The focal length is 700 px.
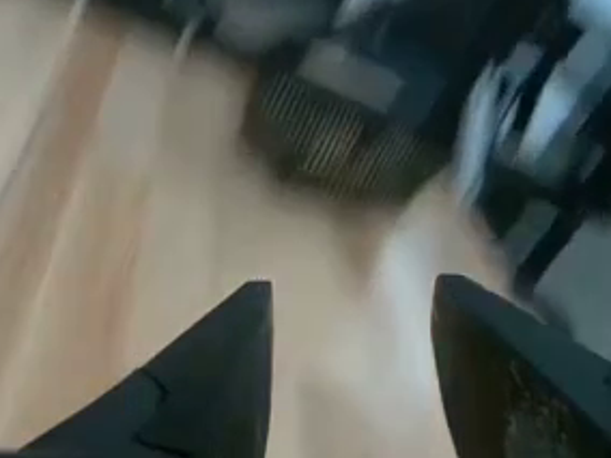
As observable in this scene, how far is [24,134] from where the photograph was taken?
1.401 ft

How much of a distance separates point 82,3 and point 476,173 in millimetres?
439

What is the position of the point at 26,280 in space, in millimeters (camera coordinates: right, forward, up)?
(-131, 327, -24)

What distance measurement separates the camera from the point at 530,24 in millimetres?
735

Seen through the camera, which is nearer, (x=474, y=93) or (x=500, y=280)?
(x=500, y=280)

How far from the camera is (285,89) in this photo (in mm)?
621

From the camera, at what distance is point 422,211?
2.106 ft

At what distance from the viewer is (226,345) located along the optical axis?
81mm

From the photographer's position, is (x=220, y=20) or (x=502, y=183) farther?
(x=502, y=183)

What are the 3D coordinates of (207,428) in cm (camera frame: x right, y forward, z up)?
(-0.9, 6.3, -1.8)

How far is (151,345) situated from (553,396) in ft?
0.93

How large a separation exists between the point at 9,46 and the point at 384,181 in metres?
0.32

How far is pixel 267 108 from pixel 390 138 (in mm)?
139

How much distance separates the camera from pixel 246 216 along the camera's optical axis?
476mm

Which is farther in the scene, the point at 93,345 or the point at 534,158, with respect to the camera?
the point at 534,158

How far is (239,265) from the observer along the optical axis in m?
0.42

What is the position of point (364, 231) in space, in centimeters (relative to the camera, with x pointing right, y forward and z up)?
(4.6, 54.6, -0.1)

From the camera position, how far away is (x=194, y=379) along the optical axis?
7.2 cm

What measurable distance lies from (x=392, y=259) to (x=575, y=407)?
0.47 meters

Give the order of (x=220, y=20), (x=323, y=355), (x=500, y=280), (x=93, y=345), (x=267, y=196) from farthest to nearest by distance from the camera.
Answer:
(x=220, y=20)
(x=500, y=280)
(x=267, y=196)
(x=323, y=355)
(x=93, y=345)

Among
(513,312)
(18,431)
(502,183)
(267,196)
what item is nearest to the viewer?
(513,312)

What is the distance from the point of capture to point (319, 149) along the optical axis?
548 millimetres

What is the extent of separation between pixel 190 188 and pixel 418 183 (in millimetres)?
226
